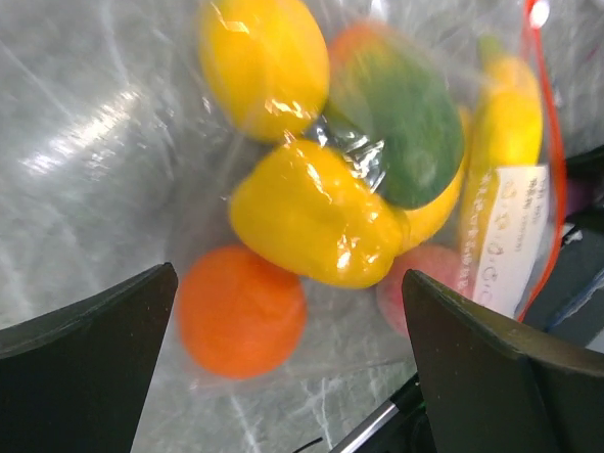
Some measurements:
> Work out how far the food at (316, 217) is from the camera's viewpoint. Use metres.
0.199 metres.
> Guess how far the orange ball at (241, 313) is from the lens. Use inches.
8.0 inches.
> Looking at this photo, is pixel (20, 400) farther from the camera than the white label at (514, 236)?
No.
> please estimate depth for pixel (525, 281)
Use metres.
0.266 metres.
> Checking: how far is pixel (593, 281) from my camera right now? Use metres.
0.391 metres.
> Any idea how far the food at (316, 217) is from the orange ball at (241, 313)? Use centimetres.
6.2 centimetres.
